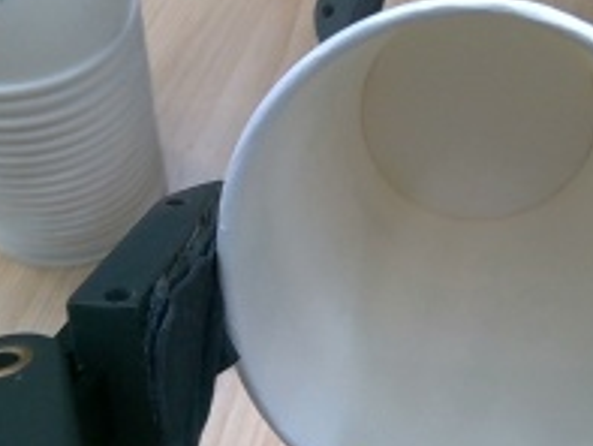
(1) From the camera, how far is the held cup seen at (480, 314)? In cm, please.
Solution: about 10.7 cm
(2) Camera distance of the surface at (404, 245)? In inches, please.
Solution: about 4.7 in
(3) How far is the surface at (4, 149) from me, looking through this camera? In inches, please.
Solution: about 7.8 in
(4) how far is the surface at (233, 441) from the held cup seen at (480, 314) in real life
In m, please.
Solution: about 0.144 m
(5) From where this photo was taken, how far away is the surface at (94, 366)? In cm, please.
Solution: about 7.3 cm
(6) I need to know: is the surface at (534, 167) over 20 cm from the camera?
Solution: no
